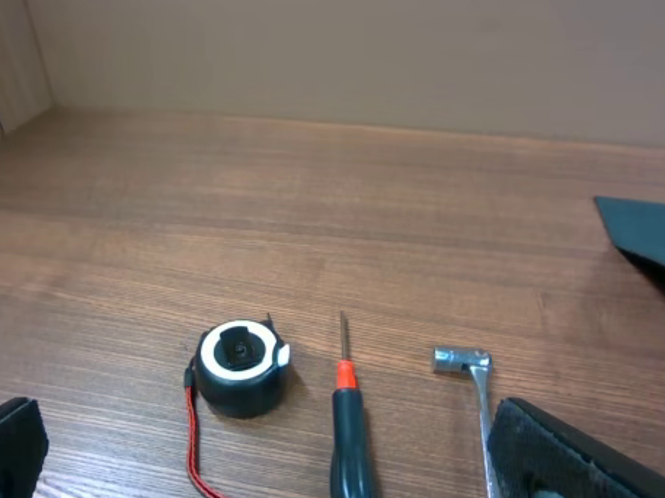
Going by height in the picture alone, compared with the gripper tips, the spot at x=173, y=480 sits lower.
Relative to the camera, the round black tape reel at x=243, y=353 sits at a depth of 272 millimeters.
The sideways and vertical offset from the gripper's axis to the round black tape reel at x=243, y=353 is 16 millimeters left and 99 millimeters down.
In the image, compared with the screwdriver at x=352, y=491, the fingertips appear higher.
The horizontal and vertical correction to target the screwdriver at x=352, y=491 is 38 millimeters right and 125 millimeters down.
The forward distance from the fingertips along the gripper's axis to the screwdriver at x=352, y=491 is 79 millimeters.
